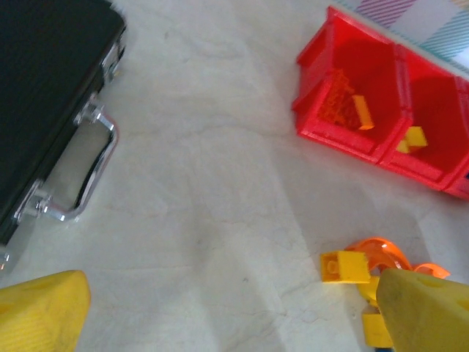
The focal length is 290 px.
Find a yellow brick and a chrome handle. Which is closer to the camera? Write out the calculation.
Yellow brick: at (342, 267), depth ≈ 29.9 cm
Chrome handle: at (38, 202), depth ≈ 22.1 cm
Compare the depths: 22.1 < 29.9
Answer: chrome handle
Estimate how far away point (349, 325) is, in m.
0.312
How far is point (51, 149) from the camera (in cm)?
22.7
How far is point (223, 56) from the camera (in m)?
0.386
